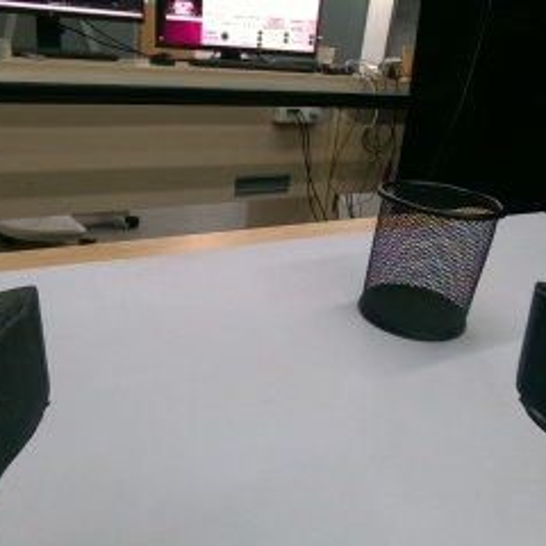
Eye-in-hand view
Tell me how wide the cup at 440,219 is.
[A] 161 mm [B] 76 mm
B
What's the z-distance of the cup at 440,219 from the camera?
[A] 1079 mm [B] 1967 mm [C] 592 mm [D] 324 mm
D
